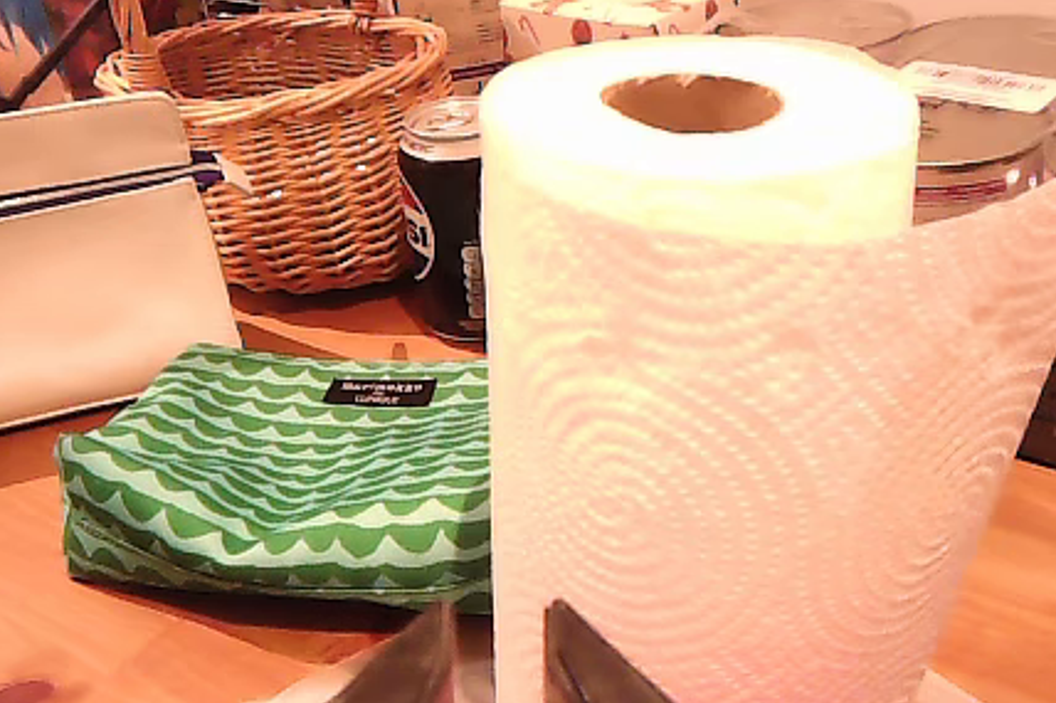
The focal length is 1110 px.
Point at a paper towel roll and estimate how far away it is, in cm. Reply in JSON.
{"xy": [768, 386], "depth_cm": 20.2}
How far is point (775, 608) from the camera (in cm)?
23.5
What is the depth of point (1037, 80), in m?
0.491
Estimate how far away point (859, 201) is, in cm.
21.0
